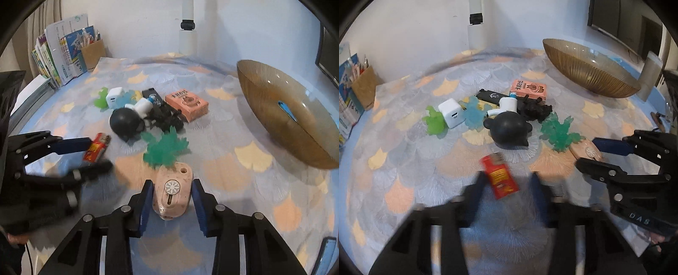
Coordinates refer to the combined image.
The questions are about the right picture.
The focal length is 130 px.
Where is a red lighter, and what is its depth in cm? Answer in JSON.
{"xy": [500, 176], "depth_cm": 11.7}
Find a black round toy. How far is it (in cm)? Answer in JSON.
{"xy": [509, 129], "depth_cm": 12.7}
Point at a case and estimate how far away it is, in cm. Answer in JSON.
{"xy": [585, 151], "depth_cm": 13.5}
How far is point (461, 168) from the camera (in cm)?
13.3
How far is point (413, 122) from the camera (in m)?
0.173
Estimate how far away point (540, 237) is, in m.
0.091
